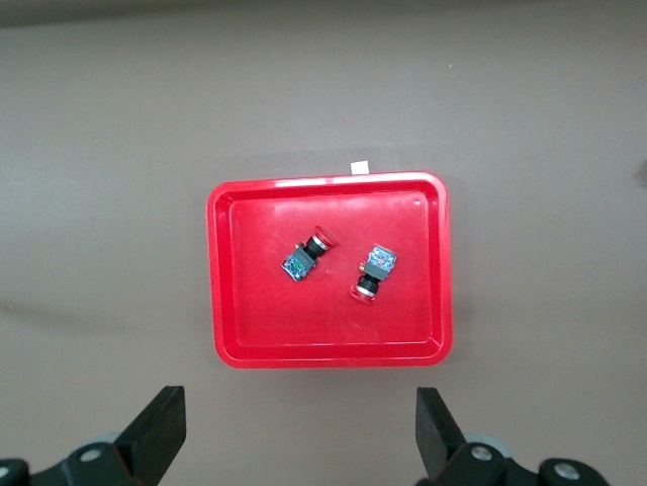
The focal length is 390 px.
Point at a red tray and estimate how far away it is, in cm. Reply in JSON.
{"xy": [227, 304], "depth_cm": 56.7}
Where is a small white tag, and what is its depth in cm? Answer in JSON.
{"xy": [356, 166], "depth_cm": 55.3}
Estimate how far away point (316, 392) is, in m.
0.576
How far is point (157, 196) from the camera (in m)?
0.582
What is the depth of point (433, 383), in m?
0.559
